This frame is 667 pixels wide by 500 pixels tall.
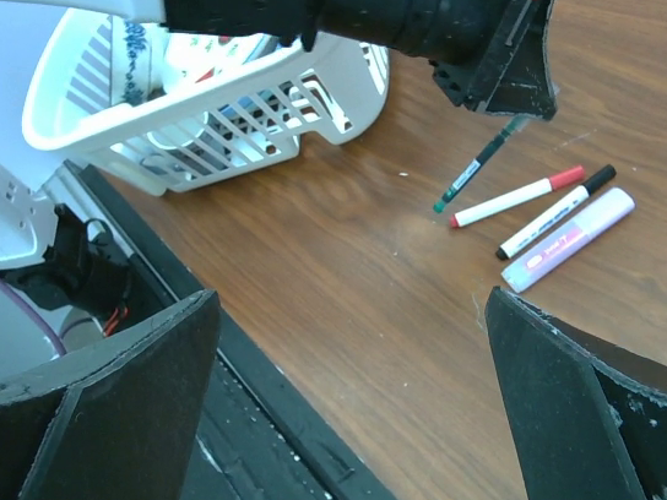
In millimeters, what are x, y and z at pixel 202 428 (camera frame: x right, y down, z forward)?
(-124, 170, 468)

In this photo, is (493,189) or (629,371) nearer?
(629,371)

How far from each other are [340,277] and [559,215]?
20.8 cm

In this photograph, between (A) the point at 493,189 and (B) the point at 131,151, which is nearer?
(A) the point at 493,189

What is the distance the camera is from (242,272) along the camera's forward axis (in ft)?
1.738

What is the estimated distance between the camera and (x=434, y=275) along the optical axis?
1.425 feet

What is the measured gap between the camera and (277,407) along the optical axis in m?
0.449

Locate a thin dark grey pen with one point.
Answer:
[478, 163]

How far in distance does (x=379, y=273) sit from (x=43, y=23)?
56.5 centimetres

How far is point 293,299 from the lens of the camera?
19.23 inches

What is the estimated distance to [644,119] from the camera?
1.339 ft

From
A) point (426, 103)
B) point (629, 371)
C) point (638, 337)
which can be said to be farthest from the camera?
point (426, 103)

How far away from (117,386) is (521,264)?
360mm

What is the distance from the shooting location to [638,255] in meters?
0.367

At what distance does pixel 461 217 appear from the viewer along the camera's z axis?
0.435 m

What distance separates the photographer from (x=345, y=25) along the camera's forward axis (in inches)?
10.91

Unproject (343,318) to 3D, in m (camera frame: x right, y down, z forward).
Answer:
(0.010, 0.064, 0.456)

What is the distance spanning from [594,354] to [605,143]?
393mm
